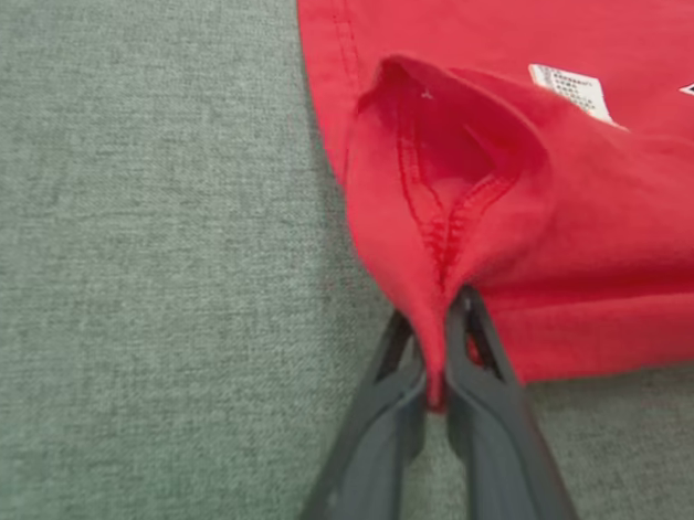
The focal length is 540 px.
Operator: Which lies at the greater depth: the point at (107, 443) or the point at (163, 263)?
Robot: the point at (163, 263)
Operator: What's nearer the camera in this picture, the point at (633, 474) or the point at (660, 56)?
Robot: the point at (633, 474)
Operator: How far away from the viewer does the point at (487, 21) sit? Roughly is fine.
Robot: 205 mm
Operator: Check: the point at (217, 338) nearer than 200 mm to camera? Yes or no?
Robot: yes
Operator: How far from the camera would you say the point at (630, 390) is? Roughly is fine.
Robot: 118 mm
